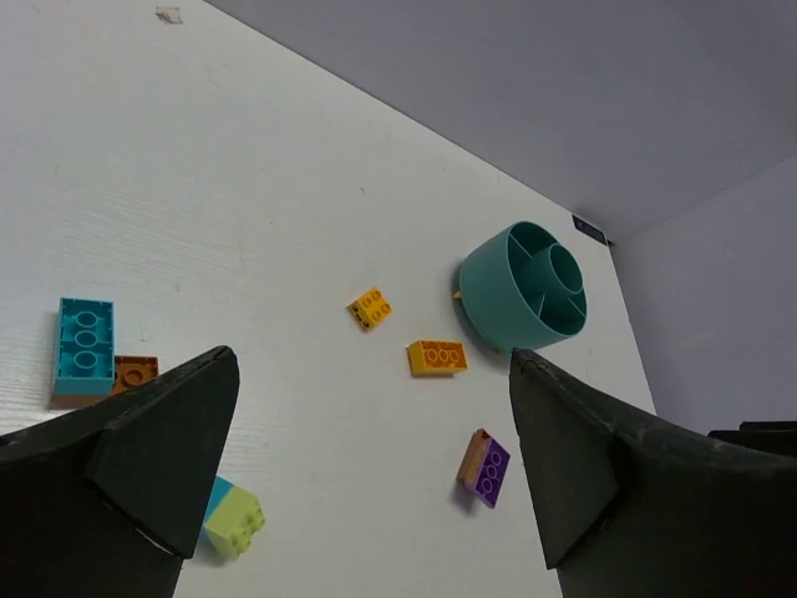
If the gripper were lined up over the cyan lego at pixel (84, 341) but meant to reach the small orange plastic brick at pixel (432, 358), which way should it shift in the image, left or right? right
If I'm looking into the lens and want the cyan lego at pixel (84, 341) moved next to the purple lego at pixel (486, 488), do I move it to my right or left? left
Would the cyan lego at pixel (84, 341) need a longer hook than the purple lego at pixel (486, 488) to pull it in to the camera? no
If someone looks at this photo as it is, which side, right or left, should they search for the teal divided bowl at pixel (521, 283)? right
